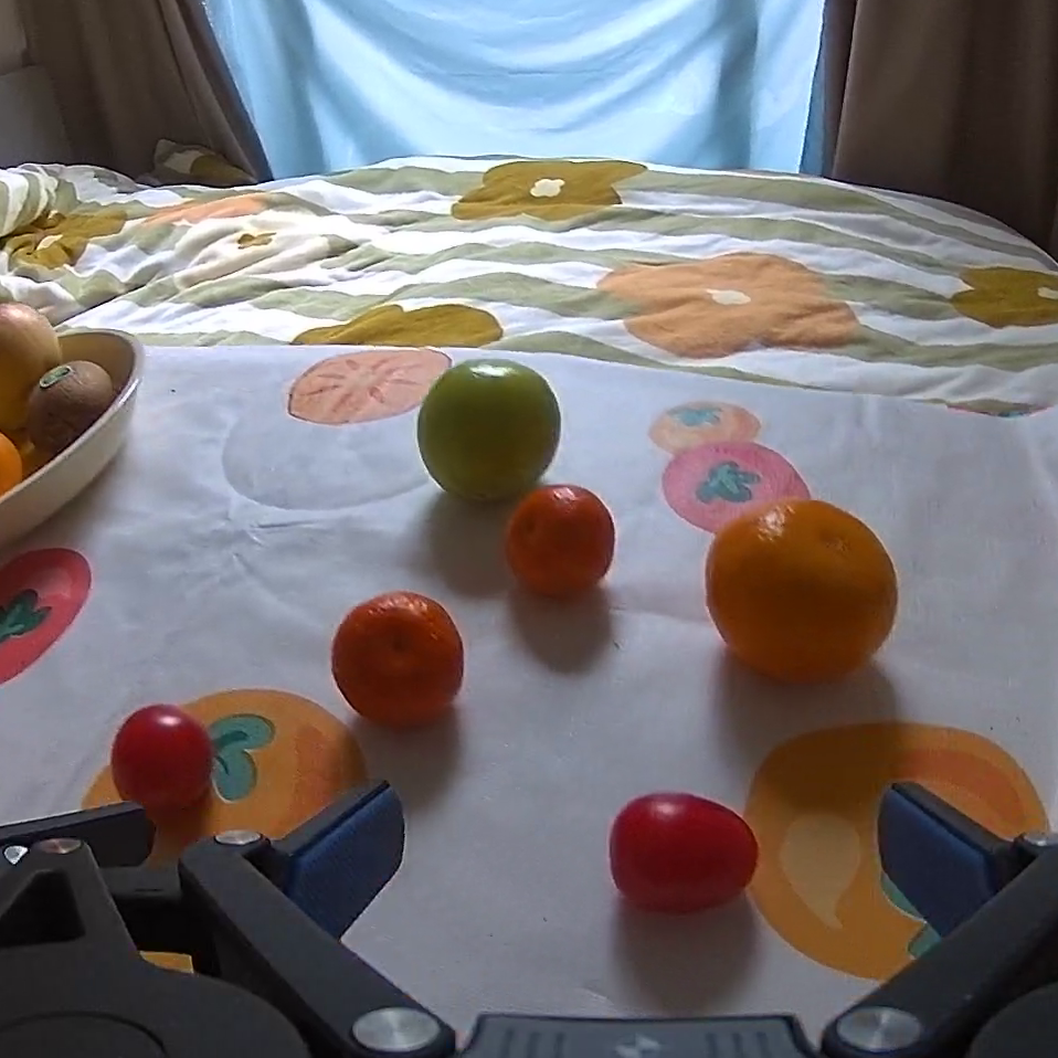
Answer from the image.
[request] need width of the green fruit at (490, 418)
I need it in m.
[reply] 0.054 m.
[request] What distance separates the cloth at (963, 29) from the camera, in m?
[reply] 1.052 m.
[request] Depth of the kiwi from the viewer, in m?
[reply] 0.316 m.
